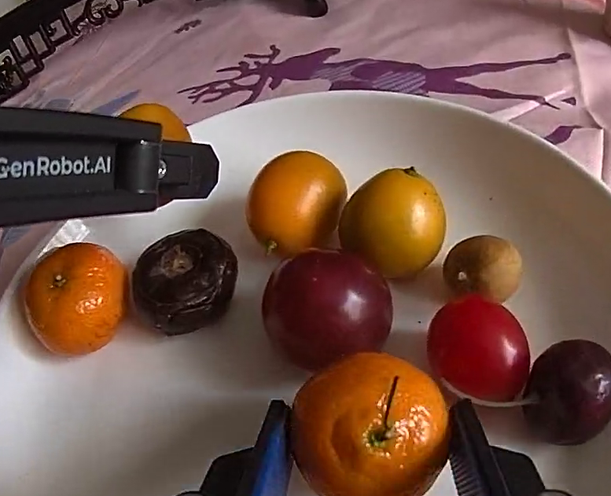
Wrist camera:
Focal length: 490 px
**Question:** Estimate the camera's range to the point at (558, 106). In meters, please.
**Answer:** Roughly 0.218 meters

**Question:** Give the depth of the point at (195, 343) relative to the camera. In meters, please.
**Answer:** Roughly 0.175 meters

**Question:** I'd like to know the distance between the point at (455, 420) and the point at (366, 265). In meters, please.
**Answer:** Roughly 0.054 meters

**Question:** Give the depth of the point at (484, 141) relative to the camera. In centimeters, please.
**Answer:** Roughly 17.5 centimeters

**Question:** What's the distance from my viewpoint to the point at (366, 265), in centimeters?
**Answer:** Roughly 14.2 centimeters

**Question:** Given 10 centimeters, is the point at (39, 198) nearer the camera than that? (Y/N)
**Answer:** Y

